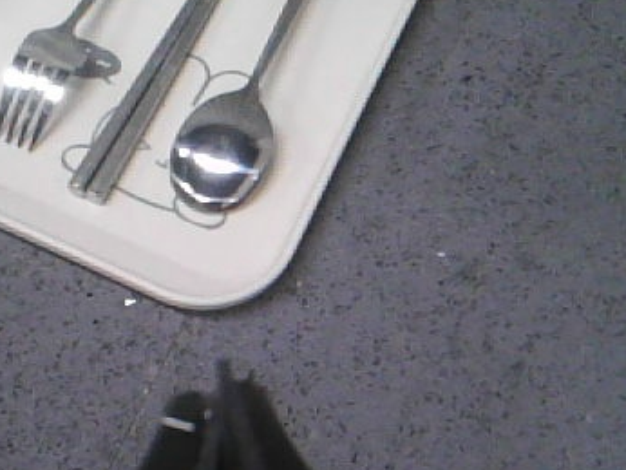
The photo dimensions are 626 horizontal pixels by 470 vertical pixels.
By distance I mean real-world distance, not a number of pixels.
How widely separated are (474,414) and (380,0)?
7.05 inches

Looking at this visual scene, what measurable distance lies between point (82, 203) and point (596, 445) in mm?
192

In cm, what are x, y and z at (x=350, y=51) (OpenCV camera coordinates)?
(1.5, -7.5, 36.8)

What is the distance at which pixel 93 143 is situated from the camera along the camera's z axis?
32.8 centimetres

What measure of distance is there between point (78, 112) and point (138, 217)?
53 millimetres

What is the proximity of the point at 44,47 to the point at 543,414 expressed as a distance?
0.743ft

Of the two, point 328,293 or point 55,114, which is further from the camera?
point 55,114

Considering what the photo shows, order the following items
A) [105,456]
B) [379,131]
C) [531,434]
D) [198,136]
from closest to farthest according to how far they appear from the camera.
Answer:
[105,456] < [531,434] < [198,136] < [379,131]

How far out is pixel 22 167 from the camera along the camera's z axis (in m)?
0.323

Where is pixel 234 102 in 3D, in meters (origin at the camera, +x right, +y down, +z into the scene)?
(-0.029, -0.050, 0.332)

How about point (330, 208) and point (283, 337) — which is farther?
point (330, 208)

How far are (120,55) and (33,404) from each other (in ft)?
0.483

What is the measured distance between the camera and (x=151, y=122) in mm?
341

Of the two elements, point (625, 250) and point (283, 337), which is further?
point (625, 250)

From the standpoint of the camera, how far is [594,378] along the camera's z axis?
31.3 cm

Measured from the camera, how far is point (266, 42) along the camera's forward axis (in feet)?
1.201

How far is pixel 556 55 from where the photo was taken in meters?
0.381

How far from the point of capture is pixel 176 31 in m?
0.361

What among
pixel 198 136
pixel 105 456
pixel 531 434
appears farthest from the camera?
pixel 198 136

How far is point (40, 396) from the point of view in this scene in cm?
28.5

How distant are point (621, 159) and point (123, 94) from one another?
0.193 meters

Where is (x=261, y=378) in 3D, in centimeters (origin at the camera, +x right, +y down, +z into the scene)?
(-1.7, 4.8, 29.8)

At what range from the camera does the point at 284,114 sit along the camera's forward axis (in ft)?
1.149
